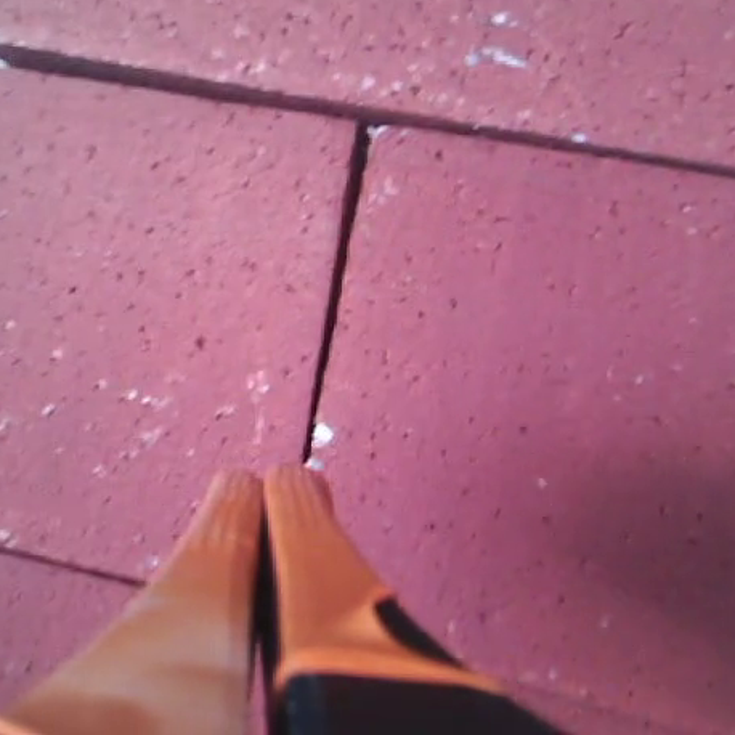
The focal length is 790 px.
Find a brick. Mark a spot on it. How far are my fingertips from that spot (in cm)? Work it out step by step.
Where the fingertips would meet: at (266, 526), depth: about 12.0 cm
Brick: at (552, 410), depth: about 17.5 cm
Forward = object depth - fingertip depth = 17.5 - 12.0 = 5.5 cm
Right of the fingertips: about 6.3 cm
Down from the fingertips: about -1.1 cm
Distance = sqrt(forward^2 + right^2 + down^2) = sqrt(5.5^2 + 6.3^2 + (-1.1)^2) = 8.4 cm
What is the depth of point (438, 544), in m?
0.18
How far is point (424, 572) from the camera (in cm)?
18.1
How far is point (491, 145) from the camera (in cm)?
17.5
